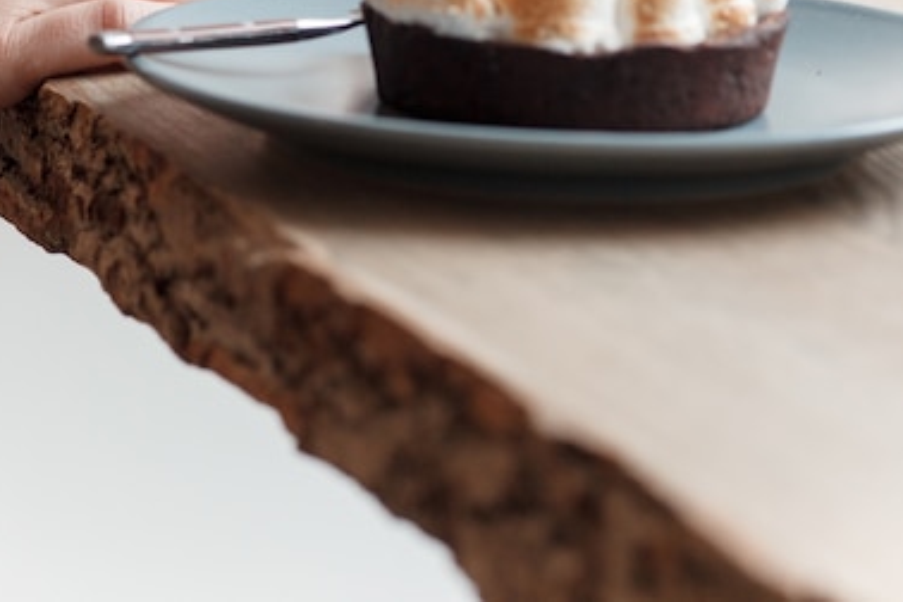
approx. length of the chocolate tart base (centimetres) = 9
